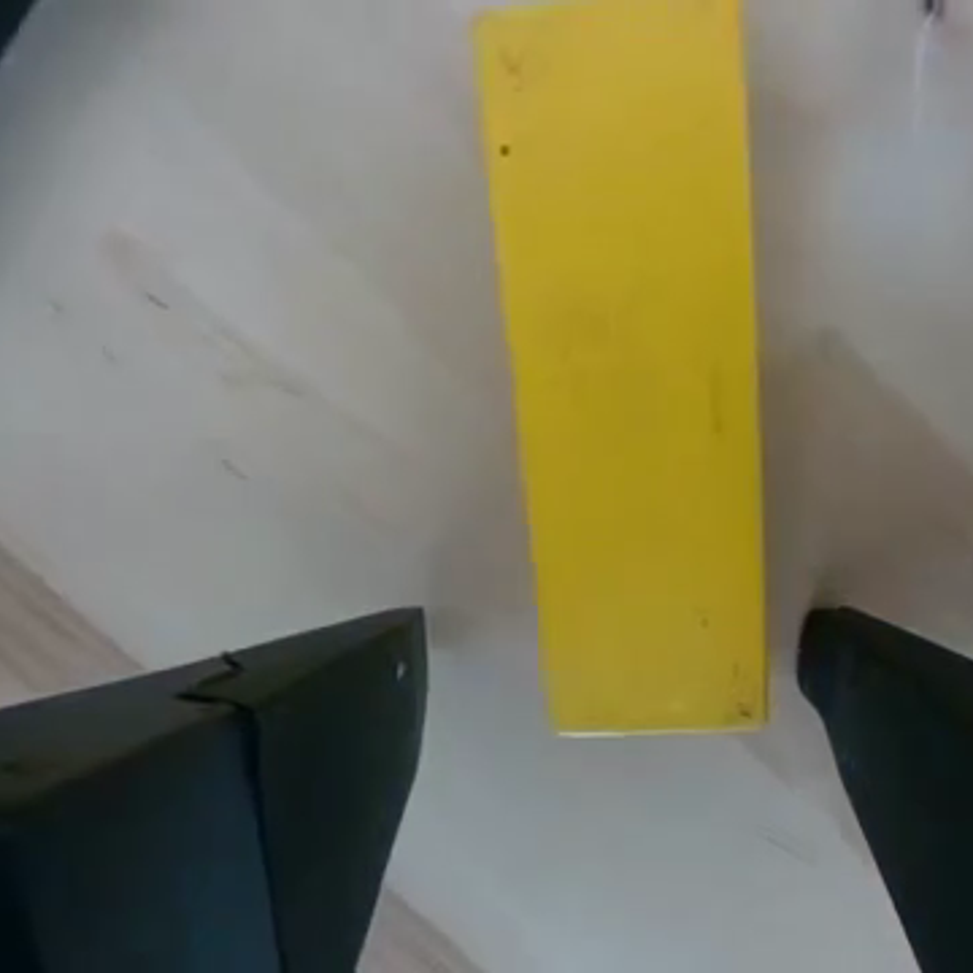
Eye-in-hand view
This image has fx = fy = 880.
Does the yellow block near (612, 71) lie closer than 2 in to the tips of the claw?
No
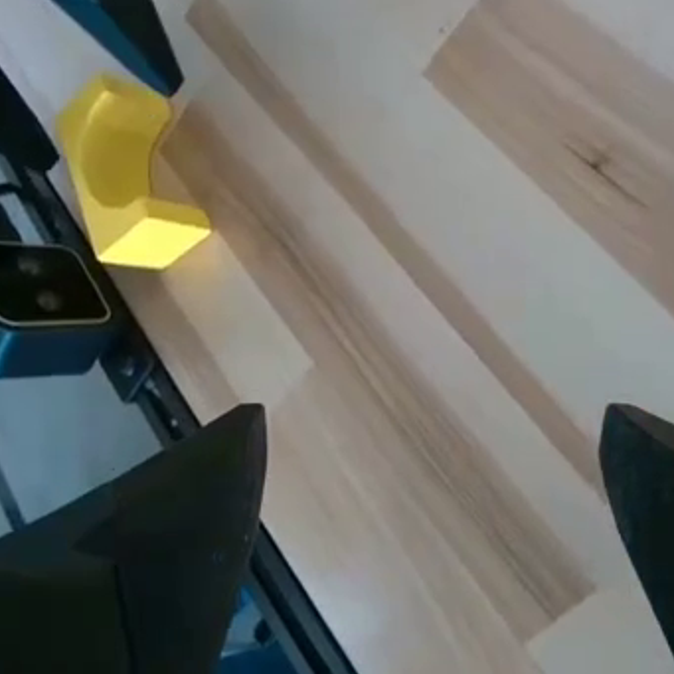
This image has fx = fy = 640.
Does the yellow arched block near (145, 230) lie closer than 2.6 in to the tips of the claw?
No
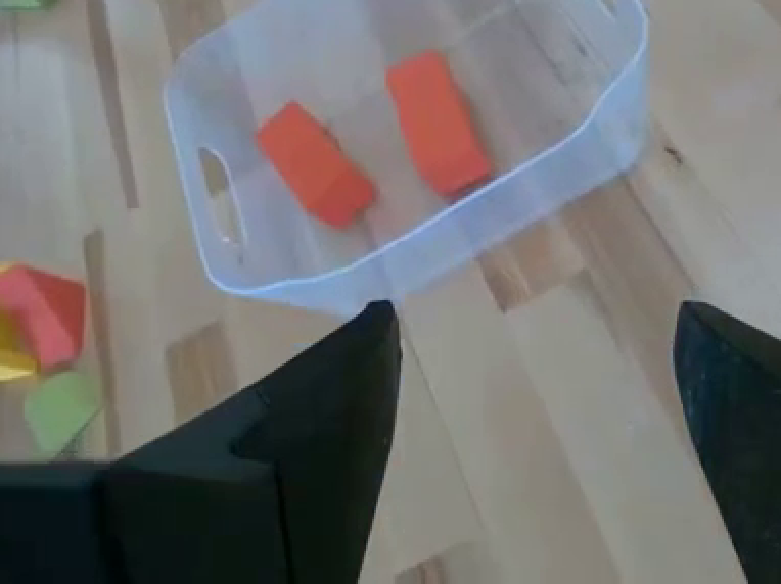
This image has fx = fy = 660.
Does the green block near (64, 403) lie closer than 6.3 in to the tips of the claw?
No
